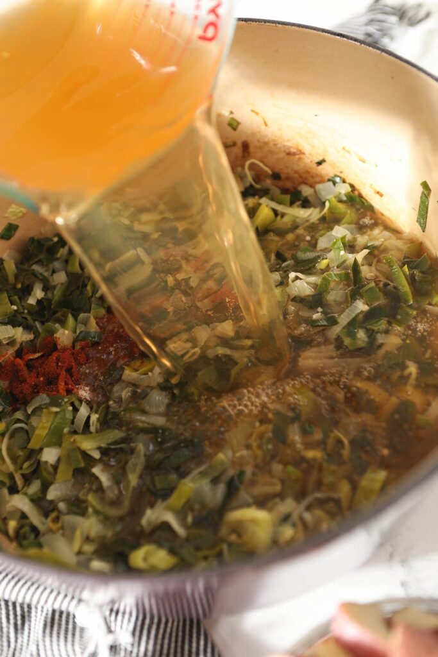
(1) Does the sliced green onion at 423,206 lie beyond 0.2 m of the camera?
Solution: Yep
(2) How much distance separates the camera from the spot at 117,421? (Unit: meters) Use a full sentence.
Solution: The estimated depth of the spot at 117,421 from the camera is 0.505 m.
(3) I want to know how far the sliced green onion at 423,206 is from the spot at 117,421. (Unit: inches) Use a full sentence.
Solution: A straight line from the sliced green onion at 423,206 to the spot at 117,421 would be 8.0 in long.
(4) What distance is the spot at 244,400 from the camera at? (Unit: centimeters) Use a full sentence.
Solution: Relative to the camera, the spot at 244,400 sits at a depth of 49.4 cm.
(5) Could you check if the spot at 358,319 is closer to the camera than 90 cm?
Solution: Yep
